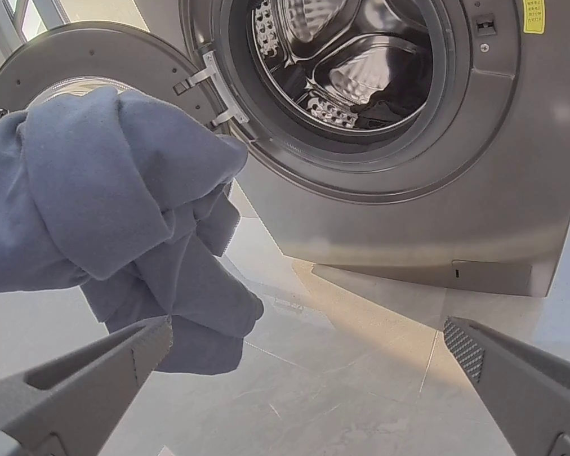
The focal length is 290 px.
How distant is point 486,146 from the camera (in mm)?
279

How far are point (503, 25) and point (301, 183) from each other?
0.38m

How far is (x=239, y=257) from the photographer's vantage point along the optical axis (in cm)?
89.2

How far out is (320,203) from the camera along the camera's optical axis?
1.706ft

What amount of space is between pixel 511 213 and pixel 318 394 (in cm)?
43.1

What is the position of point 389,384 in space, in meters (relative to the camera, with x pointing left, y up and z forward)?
(-0.170, -0.271, 0.459)

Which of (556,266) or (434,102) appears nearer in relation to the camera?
(434,102)

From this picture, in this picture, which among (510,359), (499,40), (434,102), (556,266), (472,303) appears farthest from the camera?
(472,303)

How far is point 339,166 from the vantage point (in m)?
0.43

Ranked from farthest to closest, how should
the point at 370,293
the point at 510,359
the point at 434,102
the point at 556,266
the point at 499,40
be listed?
the point at 370,293 → the point at 556,266 → the point at 434,102 → the point at 499,40 → the point at 510,359

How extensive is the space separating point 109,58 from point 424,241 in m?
0.56

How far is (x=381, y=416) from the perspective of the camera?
429 millimetres

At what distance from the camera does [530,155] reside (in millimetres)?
252

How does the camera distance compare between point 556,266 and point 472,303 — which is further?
point 472,303

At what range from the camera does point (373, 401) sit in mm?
452

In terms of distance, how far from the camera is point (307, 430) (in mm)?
463

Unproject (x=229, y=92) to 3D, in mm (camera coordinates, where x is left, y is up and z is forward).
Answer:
(93, 218, 439)

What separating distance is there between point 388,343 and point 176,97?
55.3 cm

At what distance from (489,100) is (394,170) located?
0.531 feet

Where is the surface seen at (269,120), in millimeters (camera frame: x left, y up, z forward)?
(26, 169, 443)

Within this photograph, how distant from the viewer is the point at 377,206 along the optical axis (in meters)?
0.45

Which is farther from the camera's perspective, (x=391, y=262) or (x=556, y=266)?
(x=391, y=262)

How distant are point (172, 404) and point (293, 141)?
2.031 ft
